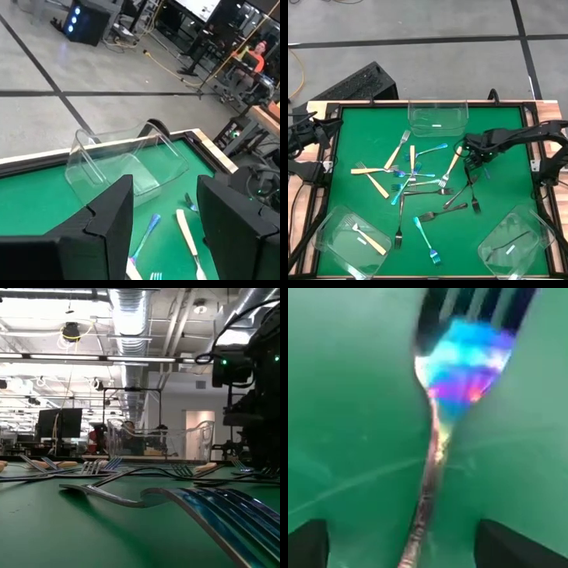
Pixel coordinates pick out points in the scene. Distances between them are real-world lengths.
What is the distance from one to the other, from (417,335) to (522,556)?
56mm

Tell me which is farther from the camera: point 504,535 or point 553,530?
point 553,530

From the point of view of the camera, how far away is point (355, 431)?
0.348 feet

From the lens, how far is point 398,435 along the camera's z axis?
0.354 ft

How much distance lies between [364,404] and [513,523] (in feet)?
0.17

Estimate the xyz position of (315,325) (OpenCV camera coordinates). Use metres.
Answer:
(-0.027, -0.025, 0.101)

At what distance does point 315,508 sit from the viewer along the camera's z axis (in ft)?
0.35

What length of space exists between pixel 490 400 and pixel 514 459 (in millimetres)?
17

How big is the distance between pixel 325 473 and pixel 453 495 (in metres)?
0.03

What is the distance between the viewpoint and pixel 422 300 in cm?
10.5

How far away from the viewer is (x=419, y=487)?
11.0 centimetres

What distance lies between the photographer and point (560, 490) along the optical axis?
0.12 metres

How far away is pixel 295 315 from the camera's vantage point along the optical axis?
100 mm

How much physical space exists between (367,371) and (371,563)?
51 millimetres

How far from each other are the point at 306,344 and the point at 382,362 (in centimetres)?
1.9

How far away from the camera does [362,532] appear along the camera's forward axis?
0.11 m

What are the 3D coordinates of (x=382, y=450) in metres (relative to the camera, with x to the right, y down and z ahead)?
(-0.012, 0.006, 0.108)

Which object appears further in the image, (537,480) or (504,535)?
(537,480)

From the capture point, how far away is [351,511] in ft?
0.35

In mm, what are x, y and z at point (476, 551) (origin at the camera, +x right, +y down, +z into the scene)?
(12, 31, 105)
